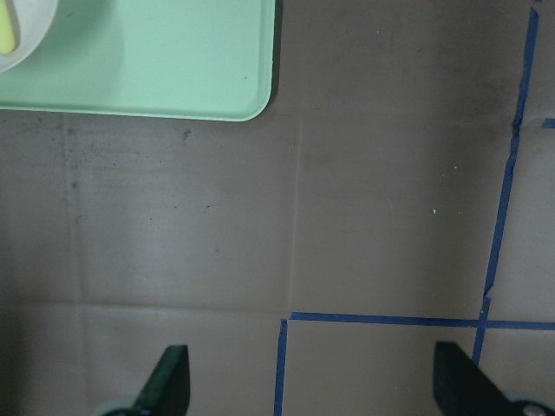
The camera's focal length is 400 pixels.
Question: Distance between the point at <384, 294> and the point at <8, 104> please
1: 46 centimeters
2: 65 centimeters
Answer: 1

Question: Depth-wise, which is further back, the point at <8, 104> or the point at <380, 347>?
1: the point at <380, 347>
2: the point at <8, 104>
Answer: 1

Question: What depth would a depth sensor at the camera report for the point at <285, 116>?
1: 83 centimeters
2: 42 centimeters
3: 21 centimeters
Answer: 2

